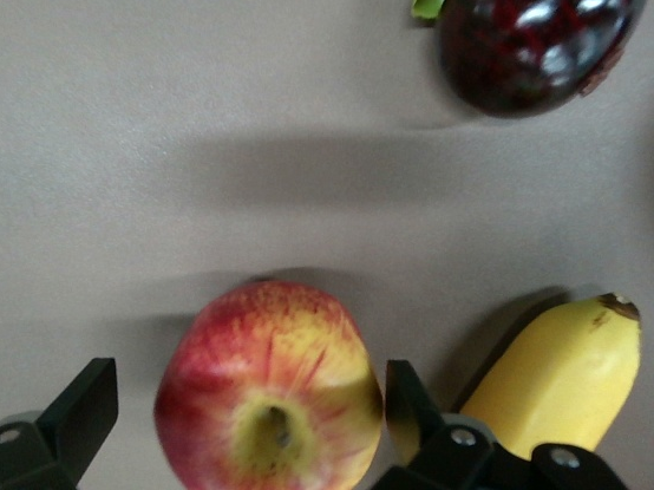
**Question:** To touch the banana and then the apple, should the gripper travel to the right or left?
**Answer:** left

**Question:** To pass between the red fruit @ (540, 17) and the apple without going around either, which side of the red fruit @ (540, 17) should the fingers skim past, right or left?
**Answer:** left

